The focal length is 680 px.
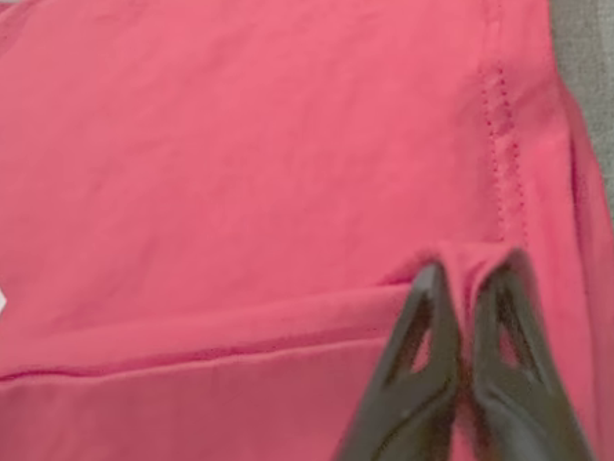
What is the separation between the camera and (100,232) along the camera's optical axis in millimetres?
182

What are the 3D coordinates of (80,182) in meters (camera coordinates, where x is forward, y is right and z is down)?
(0.197, -0.059, -0.013)

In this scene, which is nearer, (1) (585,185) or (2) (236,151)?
(1) (585,185)

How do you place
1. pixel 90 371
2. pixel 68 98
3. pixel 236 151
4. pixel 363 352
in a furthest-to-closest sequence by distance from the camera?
1. pixel 68 98
2. pixel 236 151
3. pixel 90 371
4. pixel 363 352

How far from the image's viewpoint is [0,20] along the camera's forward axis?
0.277 metres

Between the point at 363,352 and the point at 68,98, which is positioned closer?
the point at 363,352

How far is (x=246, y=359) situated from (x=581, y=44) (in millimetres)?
109

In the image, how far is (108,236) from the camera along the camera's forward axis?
0.590ft

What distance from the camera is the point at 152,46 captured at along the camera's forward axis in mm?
228

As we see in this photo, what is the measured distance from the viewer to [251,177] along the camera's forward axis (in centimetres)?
17.2

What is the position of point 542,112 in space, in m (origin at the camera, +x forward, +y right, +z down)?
(0.137, 0.049, -0.025)

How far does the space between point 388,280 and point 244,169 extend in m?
0.060

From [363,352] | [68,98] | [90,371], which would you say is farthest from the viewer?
[68,98]

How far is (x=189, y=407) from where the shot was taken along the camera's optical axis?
0.443 feet

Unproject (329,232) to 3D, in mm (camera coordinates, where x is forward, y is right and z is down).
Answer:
(151, 5, 0)

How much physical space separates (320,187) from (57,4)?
0.160 meters

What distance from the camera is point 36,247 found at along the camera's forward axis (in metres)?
0.188

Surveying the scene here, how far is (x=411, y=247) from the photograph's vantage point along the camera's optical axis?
13.8cm

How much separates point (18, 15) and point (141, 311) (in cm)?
16.4

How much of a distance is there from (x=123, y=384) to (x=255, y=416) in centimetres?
2.8

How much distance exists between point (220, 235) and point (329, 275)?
0.033 m

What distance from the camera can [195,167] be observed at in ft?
0.600

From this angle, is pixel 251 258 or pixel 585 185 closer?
pixel 585 185
